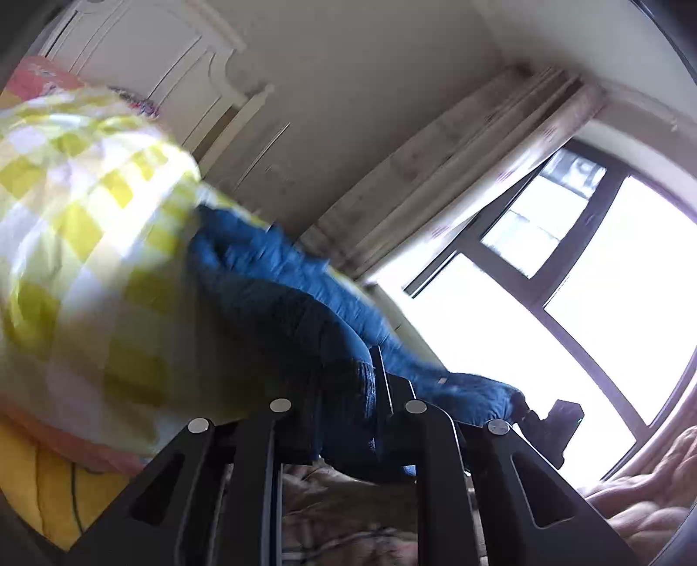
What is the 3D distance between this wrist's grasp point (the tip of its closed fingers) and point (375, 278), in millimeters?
921

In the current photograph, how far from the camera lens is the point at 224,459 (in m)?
0.061

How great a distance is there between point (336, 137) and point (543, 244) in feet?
4.107

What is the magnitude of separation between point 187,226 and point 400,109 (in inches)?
57.70

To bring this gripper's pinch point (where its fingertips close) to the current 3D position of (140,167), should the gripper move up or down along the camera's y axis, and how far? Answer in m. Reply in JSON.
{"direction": "up", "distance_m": 0.234}

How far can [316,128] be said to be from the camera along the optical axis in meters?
1.241

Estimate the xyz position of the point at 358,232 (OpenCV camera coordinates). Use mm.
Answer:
(40, -287, 1315)

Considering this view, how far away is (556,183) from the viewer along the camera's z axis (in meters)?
1.142

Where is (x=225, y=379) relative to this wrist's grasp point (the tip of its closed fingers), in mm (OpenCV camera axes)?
(-127, 56, 111)

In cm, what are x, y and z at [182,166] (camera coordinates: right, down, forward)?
(-40.8, -30.0, 50.7)

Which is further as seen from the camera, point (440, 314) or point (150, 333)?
point (440, 314)

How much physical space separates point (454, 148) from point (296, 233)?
1045 millimetres

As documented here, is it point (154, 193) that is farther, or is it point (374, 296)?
point (374, 296)

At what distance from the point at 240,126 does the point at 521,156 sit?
1.292 meters

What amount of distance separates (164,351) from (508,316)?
130.7 centimetres

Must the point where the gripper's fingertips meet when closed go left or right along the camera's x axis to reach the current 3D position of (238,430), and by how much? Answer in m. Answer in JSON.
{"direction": "left", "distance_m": 0.032}

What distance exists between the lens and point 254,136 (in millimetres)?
1132

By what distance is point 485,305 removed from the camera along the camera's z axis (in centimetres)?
121.6

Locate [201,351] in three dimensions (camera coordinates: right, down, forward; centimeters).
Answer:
(-15.6, 6.3, 24.4)

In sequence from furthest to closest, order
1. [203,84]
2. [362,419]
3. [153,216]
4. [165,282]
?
[203,84] > [153,216] > [165,282] > [362,419]

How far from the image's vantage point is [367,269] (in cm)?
104.9

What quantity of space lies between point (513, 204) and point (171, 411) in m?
1.688

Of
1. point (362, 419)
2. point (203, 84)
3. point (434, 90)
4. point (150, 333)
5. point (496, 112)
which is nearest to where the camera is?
point (362, 419)

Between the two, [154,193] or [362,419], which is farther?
[154,193]

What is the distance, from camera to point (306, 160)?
1337mm

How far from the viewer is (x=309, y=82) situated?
41.65 inches

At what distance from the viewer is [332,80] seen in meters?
1.094
